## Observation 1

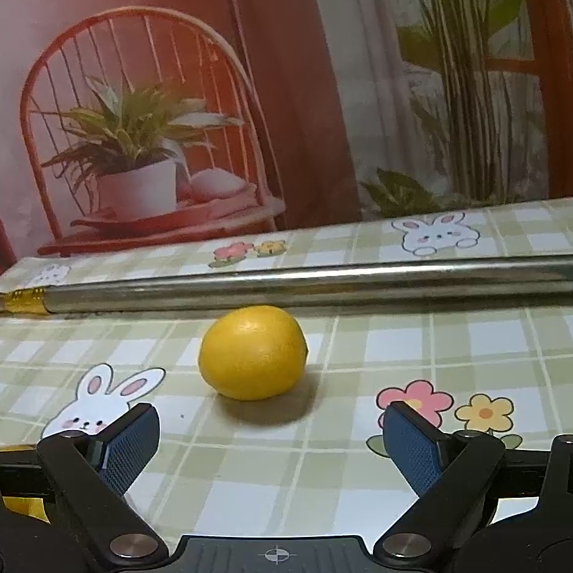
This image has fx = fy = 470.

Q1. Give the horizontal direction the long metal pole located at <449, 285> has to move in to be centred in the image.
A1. left

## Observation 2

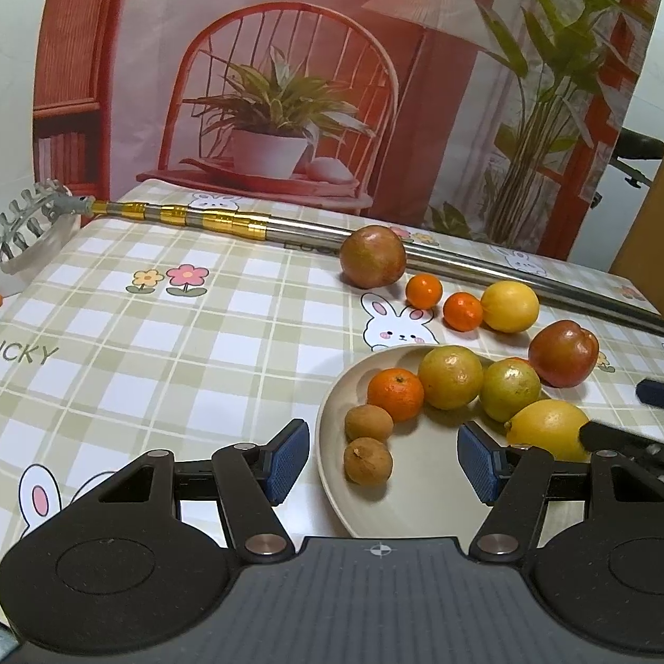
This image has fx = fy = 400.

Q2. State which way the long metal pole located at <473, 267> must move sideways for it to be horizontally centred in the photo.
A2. left

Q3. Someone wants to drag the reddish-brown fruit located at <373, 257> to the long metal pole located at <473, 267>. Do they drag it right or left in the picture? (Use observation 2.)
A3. right

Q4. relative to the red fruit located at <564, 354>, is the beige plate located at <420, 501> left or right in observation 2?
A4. left

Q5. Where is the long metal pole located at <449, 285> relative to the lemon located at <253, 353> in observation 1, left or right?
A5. right

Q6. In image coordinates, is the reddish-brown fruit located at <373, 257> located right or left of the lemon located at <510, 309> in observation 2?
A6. left

